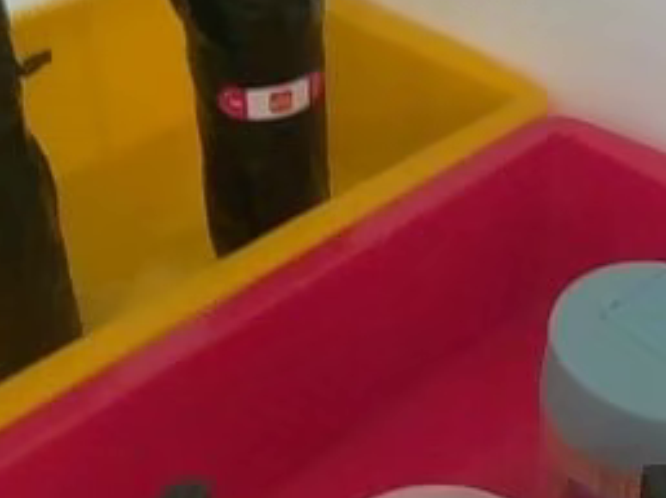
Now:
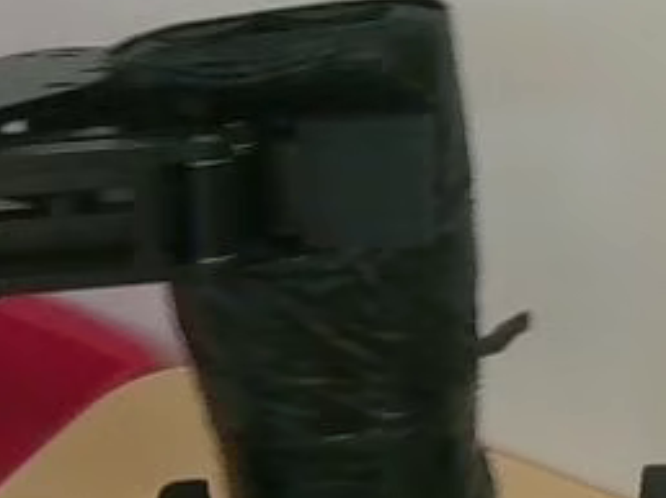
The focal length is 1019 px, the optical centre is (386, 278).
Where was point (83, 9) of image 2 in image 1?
out of view
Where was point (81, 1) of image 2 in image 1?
out of view
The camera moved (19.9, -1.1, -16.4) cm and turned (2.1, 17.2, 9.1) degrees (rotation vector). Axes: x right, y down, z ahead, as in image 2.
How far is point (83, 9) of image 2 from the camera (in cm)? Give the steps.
Same point in image 1: out of view, so can't triangulate
Depth ≈ 38.0 cm
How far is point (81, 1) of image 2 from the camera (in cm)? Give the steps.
Same point in image 1: out of view, so can't triangulate
Depth ≈ 38.0 cm
